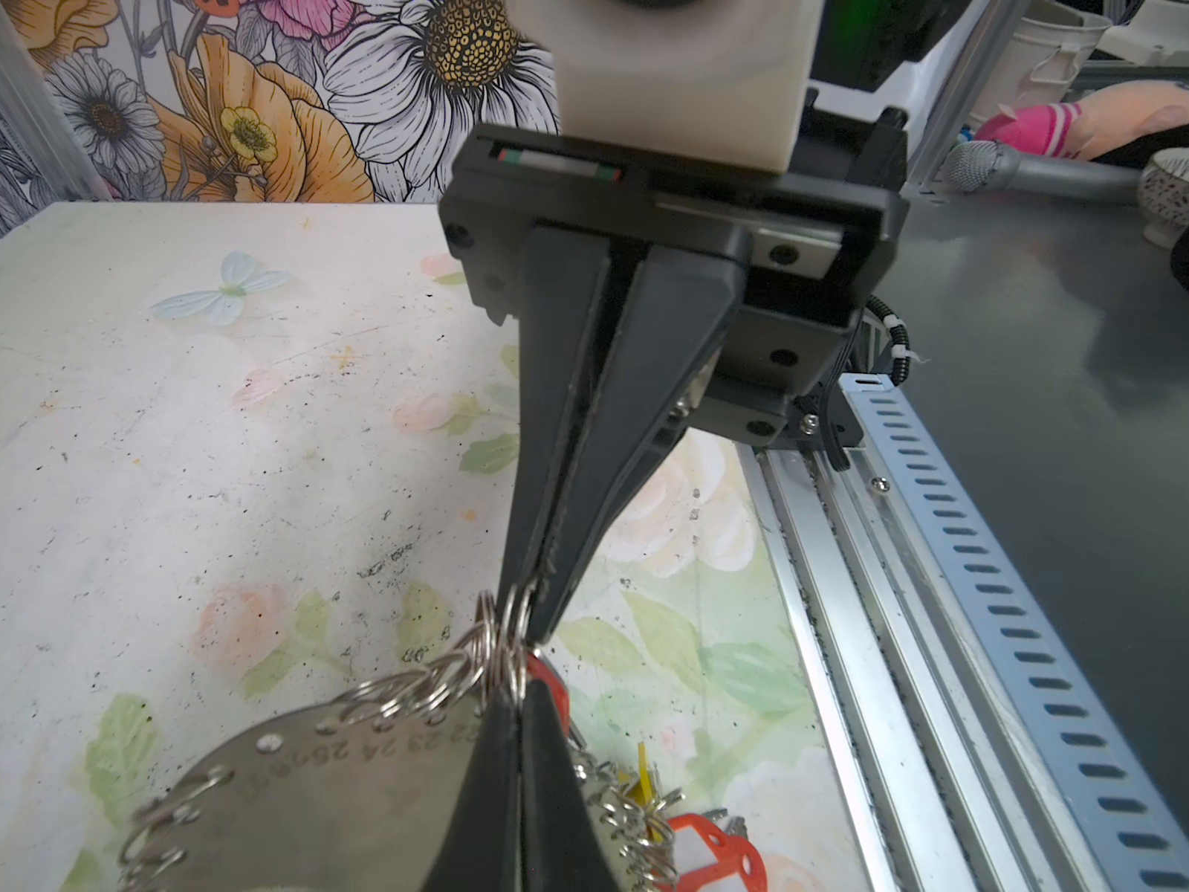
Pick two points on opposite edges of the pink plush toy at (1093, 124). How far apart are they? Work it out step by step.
Real size: about 6.0 cm
Edges: (1088, 95), (1099, 155)
Apparent size = sqrt((1099 - 1088)^2 + (155 - 95)^2) = 61 px
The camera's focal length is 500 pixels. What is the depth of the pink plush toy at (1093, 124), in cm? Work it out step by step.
Depth = focal length * real size / apparent size = 500 * 6.0 / 61 = 49.2 cm
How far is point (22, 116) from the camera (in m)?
0.58
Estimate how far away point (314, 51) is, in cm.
54.3
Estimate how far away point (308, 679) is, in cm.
24.1
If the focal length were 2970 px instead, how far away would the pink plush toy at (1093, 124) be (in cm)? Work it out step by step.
Depth = focal length * real size / apparent size = 2970 * 6.0 / 61 = 292.1 cm
